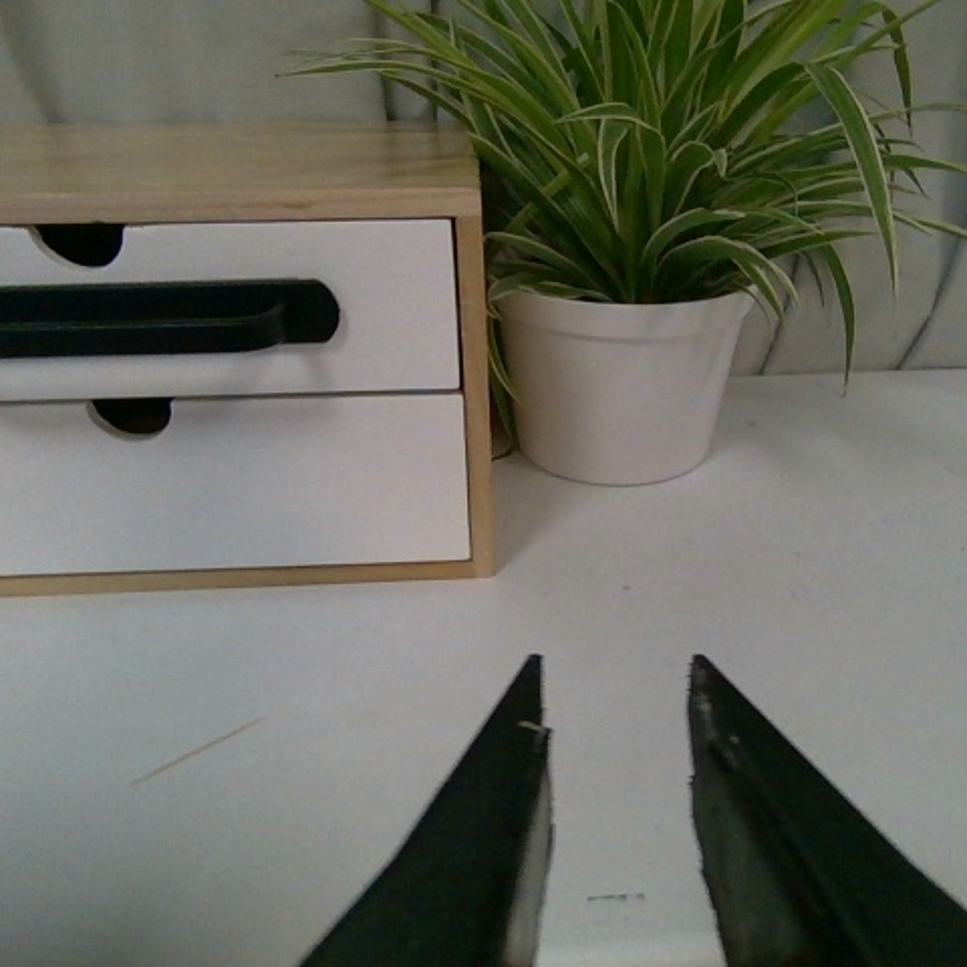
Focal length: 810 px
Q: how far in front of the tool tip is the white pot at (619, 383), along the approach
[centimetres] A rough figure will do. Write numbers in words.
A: thirty-eight centimetres
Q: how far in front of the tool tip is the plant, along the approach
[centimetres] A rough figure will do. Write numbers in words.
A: thirty-seven centimetres
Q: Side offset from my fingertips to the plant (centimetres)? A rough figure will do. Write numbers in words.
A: right five centimetres
